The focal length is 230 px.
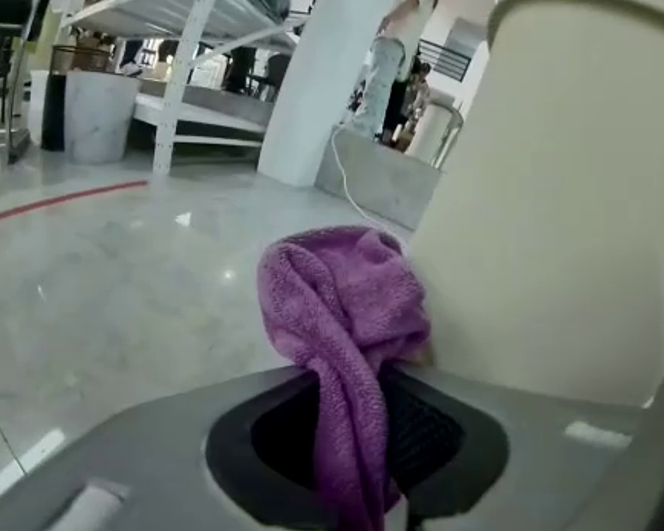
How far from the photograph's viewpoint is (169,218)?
44.2 cm

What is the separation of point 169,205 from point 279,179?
0.551 metres

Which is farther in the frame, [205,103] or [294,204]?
[205,103]

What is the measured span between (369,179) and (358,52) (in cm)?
57.5

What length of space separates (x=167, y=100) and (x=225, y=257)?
0.527 m

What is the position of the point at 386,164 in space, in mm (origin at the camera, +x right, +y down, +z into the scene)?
(235, -446, 939)

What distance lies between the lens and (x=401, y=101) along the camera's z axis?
2.445 metres

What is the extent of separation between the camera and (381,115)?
1358 mm

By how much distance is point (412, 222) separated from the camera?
101.4 cm

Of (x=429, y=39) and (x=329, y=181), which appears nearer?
(x=329, y=181)

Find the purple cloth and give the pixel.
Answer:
(341, 317)

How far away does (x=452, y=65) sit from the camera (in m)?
4.547

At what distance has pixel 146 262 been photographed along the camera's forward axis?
1.044ft

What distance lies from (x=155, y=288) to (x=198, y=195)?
1.293ft

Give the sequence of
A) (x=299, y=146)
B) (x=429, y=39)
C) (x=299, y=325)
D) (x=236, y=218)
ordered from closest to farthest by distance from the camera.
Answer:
(x=299, y=325)
(x=236, y=218)
(x=299, y=146)
(x=429, y=39)

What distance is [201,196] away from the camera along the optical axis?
586 mm

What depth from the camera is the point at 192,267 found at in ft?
1.159

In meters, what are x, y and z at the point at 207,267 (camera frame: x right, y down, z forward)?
(-0.208, 0.005, 0.366)
